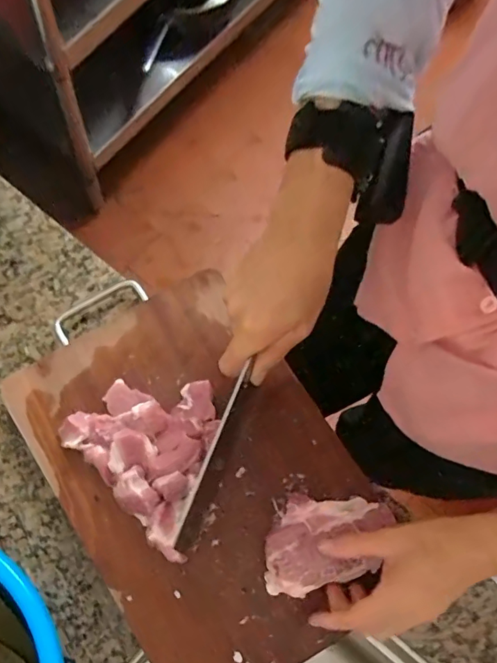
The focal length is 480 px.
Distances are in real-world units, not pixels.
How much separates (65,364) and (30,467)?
109 millimetres

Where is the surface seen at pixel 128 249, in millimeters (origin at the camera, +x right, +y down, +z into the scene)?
(-352, -192, 1428)

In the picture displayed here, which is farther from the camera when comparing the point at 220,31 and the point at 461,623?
the point at 220,31

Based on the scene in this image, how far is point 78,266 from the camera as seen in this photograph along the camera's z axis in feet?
1.78

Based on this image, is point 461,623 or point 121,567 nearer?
point 121,567

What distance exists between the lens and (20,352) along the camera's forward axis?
1.615 ft

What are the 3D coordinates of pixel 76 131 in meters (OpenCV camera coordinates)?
(-0.436, -0.443, 1.309)

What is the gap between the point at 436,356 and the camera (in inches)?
15.47

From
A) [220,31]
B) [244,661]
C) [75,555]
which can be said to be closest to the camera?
[244,661]

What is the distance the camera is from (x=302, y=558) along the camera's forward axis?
0.38m

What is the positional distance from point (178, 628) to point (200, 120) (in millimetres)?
1549

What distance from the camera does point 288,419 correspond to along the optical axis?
0.46m

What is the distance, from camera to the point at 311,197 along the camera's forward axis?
377 mm

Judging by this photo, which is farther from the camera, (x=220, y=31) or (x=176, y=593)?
(x=220, y=31)

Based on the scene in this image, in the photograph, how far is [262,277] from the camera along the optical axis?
1.240ft

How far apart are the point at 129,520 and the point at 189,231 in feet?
3.98

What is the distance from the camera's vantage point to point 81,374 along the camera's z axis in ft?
1.50

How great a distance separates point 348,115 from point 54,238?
1.087ft

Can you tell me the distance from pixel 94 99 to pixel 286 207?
1.09 m

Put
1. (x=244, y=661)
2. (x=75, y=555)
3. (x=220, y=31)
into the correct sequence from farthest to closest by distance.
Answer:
(x=220, y=31)
(x=75, y=555)
(x=244, y=661)

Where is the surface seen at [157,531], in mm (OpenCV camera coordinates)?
(-80, 175, 374)

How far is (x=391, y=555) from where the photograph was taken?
350 mm

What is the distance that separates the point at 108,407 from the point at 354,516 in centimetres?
25.1
